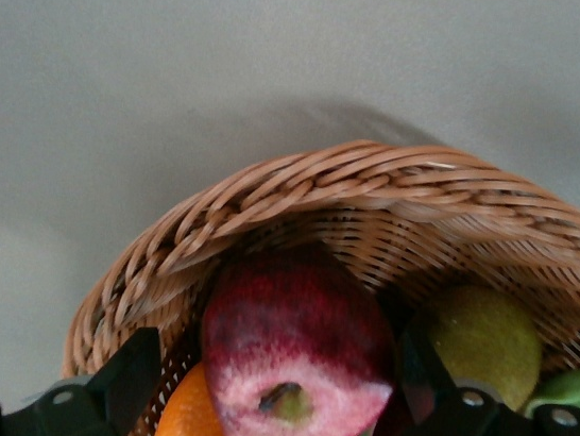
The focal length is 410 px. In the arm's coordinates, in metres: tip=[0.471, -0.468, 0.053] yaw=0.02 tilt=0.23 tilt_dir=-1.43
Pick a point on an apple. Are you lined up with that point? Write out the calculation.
Apple: at (300, 349)
Going straight down, the gripper lands at: (281, 352)
Gap right in the picture ≈ 0.007 m
Gap up in the picture ≈ 0.024 m
Picture right, in the arm's axes = (cos(yaw), sin(yaw)) = (cos(0.02), sin(0.02)) = (1.000, 0.020)
Picture up, in the arm's axes = (-sin(yaw), cos(yaw)) = (-0.020, 1.000)
Move = gap right × picture right + gap up × picture up = 0.007 × (1.000, 0.020) + 0.024 × (-0.020, 1.000) = (0.007, 0.024) m
New position = tip + move = (0.471, -0.468) + (0.007, 0.024) = (0.478, -0.444) m
Distance to move = √(0.007² + 0.024²) = 0.025 m
Lined up (within 0.02 m)? 0.025 ≥ 0.02, so no
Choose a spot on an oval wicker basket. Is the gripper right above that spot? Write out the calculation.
Oval wicker basket: at (421, 219)
Going straight down, the gripper lands at: (281, 352)
Gap right in the picture ≈ 0.064 m
Gap up in the picture ≈ 0.042 m
Picture right, in the arm's axes = (cos(yaw), sin(yaw)) = (cos(0.02), sin(0.02)) = (1.000, 0.020)
Picture up, in the arm's axes = (-sin(yaw), cos(yaw)) = (-0.020, 1.000)
Move = gap right × picture right + gap up × picture up = 0.064 × (1.000, 0.020) + 0.042 × (-0.020, 1.000) = (0.063, 0.043) m
New position = tip + move = (0.471, -0.468) + (0.063, 0.043) = (0.534, -0.425) m
Distance to move = √(0.063² + 0.043²) = 0.076 m
Lined up (within 0.02 m)? 0.076 ≥ 0.02, so no
